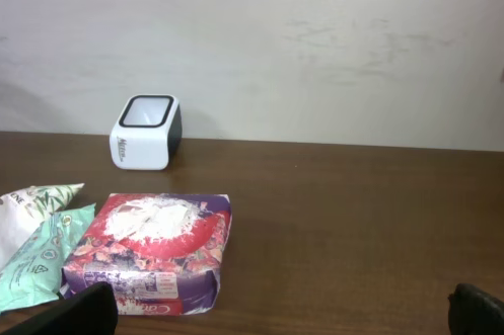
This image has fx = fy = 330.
Looking at the gripper, is the green packet at pixel (22, 287) off to its left or its right?
A. left
B. right
Answer:
A
How far ahead of the fingertips, along the gripper's axis, is the green packet at pixel (22, 287)?
A. 7 cm
B. 14 cm
Answer:
B
